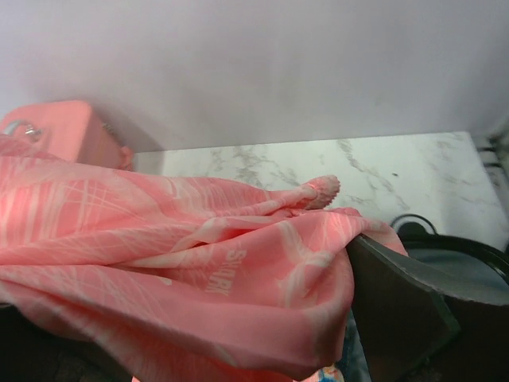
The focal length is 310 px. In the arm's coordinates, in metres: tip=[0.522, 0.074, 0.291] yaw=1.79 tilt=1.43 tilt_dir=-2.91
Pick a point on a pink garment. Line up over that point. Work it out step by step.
Pink garment: at (200, 263)
Going straight down, the gripper lands at: (249, 235)
Gap right in the image: about -0.010 m
Gap up in the image: about -0.031 m
Image right, in the arm's axes = (cos(yaw), sin(yaw)) = (cos(1.79), sin(1.79)) = (-0.217, 0.976)
Image up, in the arm's axes = (-sin(yaw), cos(yaw)) = (-0.976, -0.217)
Move = gap right * image right + gap up * image up = -0.010 * (-0.217, 0.976) + (-0.031) * (-0.976, -0.217) = (0.032, -0.003) m
New position = tip + move = (0.522, 0.074) + (0.032, -0.003) = (0.554, 0.071) m
Distance to move = sqrt(0.032^2 + (-0.003)^2) = 0.032 m
Lined up before the move (within 0.02 m)? 0.032 >= 0.02, so no
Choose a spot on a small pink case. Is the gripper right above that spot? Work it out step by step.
Small pink case: at (64, 128)
Going straight down, the gripper lands at: (249, 235)
Gap right in the image: about -0.238 m
Gap up in the image: about 0.210 m
Image right, in the arm's axes = (cos(yaw), sin(yaw)) = (cos(1.79), sin(1.79)) = (-0.217, 0.976)
Image up, in the arm's axes = (-sin(yaw), cos(yaw)) = (-0.976, -0.217)
Move = gap right * image right + gap up * image up = -0.238 * (-0.217, 0.976) + 0.210 * (-0.976, -0.217) = (-0.153, -0.278) m
New position = tip + move = (0.522, 0.074) + (-0.153, -0.278) = (0.369, -0.204) m
Distance to move = sqrt((-0.153)^2 + (-0.278)^2) = 0.317 m
Lined up (within 0.02 m)? 0.317 >= 0.02, so no
